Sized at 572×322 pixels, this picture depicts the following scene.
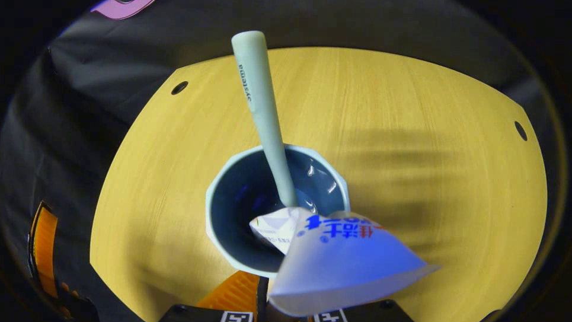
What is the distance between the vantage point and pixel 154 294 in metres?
0.166

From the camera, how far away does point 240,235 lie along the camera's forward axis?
0.341 ft

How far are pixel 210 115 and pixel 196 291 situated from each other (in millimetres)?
307

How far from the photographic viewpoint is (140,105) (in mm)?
494

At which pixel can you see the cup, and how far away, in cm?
(232, 198), 10.8 cm

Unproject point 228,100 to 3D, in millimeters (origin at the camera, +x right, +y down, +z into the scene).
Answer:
(-100, -123, 310)

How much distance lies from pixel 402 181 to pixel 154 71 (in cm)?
65.7

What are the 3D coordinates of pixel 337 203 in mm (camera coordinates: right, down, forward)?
(29, 26, 100)

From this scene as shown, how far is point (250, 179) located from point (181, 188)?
0.183 metres

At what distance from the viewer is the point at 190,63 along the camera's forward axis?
436 mm

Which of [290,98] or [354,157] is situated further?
[290,98]

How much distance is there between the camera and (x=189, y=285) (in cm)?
17.0

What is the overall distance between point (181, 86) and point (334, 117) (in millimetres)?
399

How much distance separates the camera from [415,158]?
0.611 feet

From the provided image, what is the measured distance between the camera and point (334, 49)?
1.078 feet

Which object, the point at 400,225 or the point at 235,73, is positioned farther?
the point at 235,73

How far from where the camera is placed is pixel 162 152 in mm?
292

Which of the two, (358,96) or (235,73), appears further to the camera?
(235,73)
